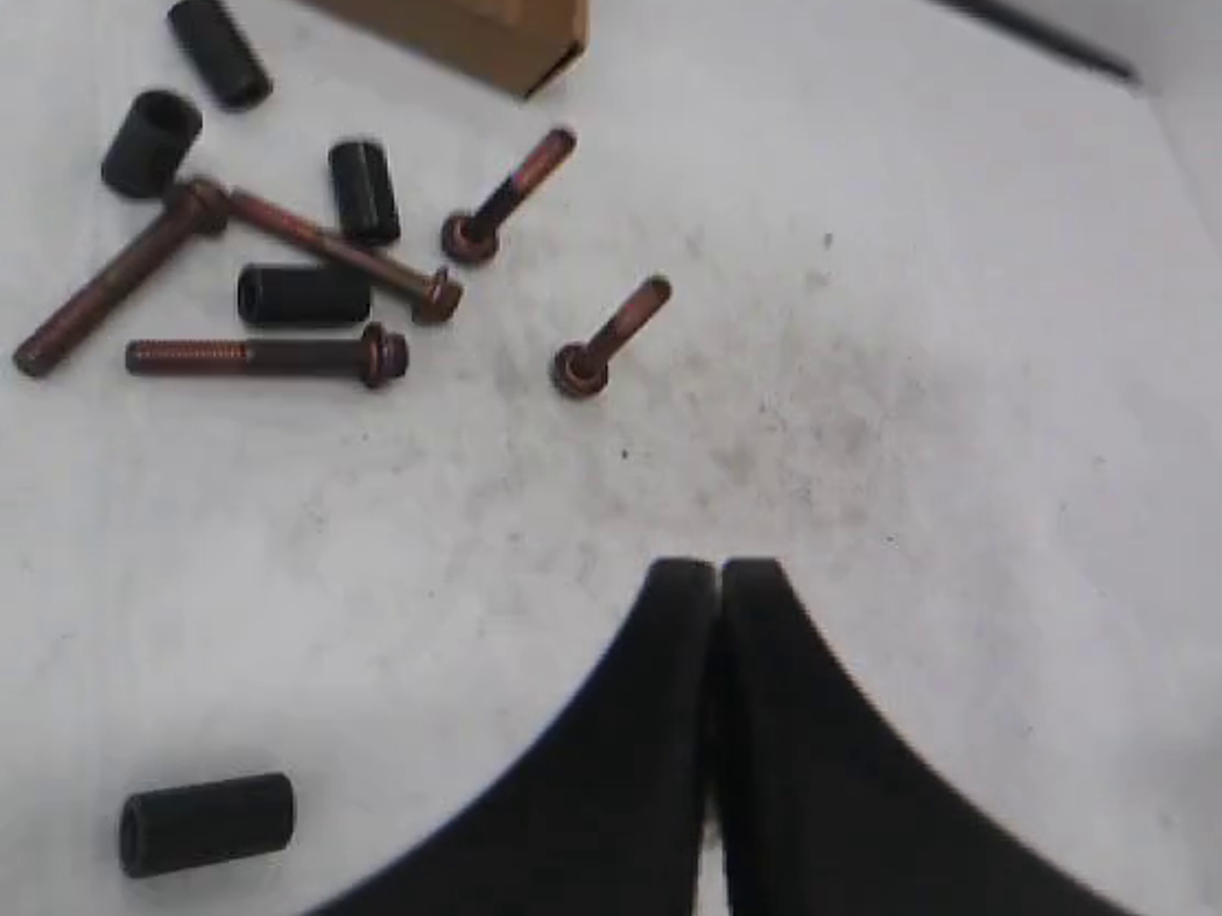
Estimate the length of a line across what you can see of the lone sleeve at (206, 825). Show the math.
Real span ≈ 1.7 cm
Opposite edges: (200, 785), (212, 863)
Span in pixels = √((212 - 200)² + (863 - 785)²) = 79 px
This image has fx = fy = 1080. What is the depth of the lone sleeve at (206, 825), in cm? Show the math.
Distance = focal length · real span / span in pixels = 1080 · 1.7 / 79 = 23.2 cm
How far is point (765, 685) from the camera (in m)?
0.088
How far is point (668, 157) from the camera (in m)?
0.471
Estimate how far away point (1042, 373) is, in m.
0.599
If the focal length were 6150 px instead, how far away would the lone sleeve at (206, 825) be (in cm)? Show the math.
Distance = focal length · real span / span in pixels = 6150 · 1.7 / 79 = 132.3 cm
